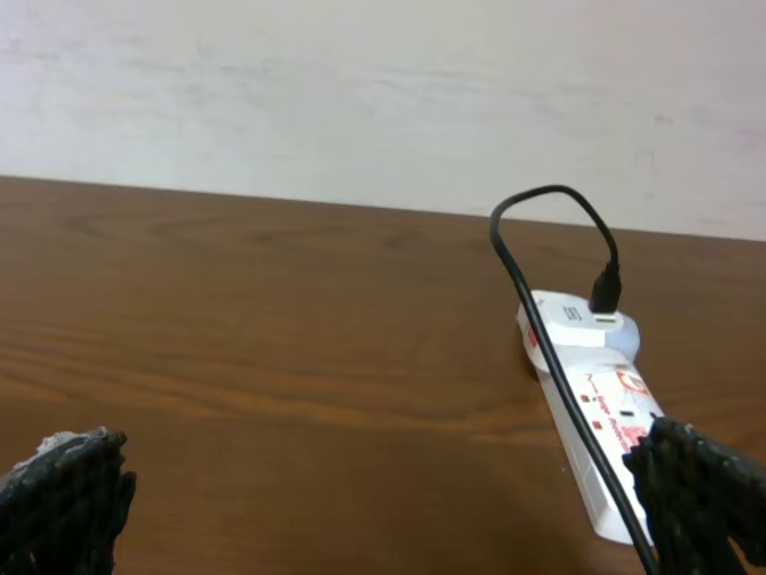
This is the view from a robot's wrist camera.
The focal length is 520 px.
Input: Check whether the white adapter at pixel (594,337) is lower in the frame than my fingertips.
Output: no
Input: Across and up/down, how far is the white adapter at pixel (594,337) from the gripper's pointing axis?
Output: 155 mm right, 111 mm down
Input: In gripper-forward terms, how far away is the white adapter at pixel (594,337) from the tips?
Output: 241 mm
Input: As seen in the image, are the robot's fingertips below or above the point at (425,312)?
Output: below
